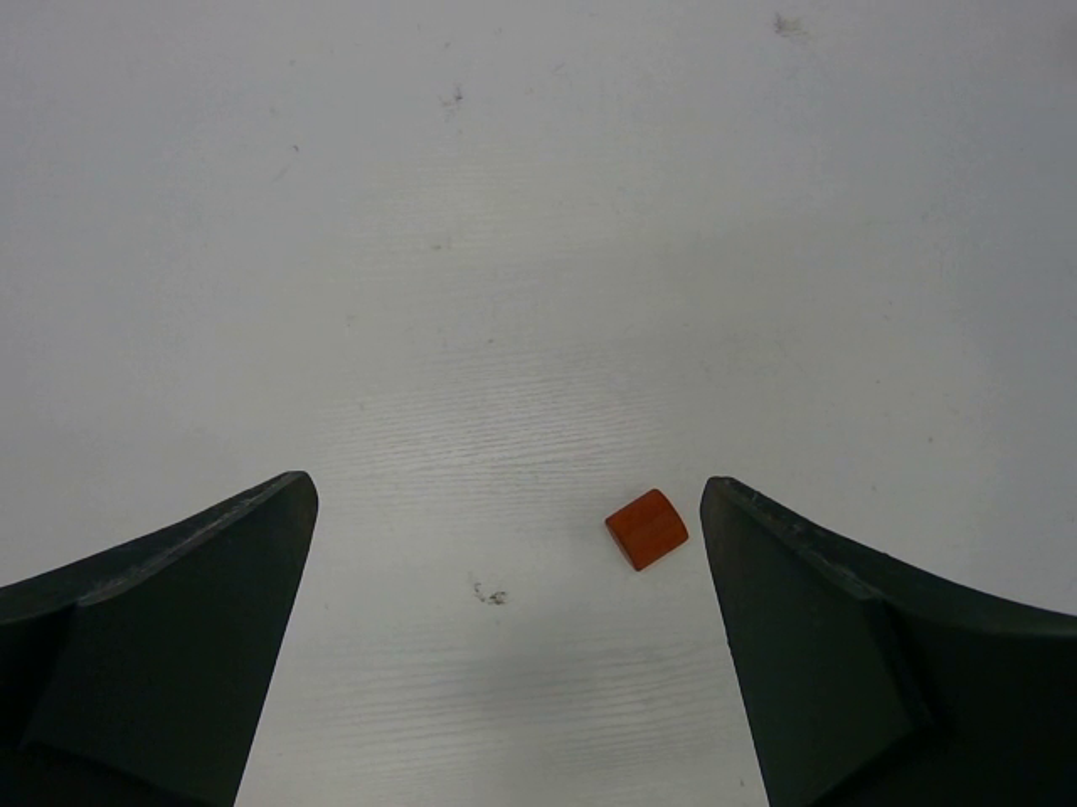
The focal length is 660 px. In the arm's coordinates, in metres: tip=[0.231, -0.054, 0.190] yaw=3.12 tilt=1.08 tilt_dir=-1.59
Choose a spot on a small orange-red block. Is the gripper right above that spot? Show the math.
Small orange-red block: at (647, 528)
Going straight down, the gripper lands at: (523, 518)
Offset right in the image ≈ 0.057 m
Offset up in the image ≈ -0.006 m
Image right, in the arm's axes = (cos(yaw), sin(yaw)) = (cos(3.12), sin(3.12)) = (-1.000, 0.022)
Image up, in the arm's axes = (-sin(yaw), cos(yaw)) = (-0.022, -1.000)
Move = offset right · image right + offset up · image up = 0.057 · (-1.000, 0.022) + (-0.006) · (-0.022, -1.000) = (-0.057, 0.007) m
Goal = tip + move = (0.231, -0.054) + (-0.057, 0.007) = (0.174, -0.047) m
Distance to move = √((-0.057)² + 0.007²) = 0.057 m
Lined up (within 0.02 m)? 0.057 ≥ 0.02, so no
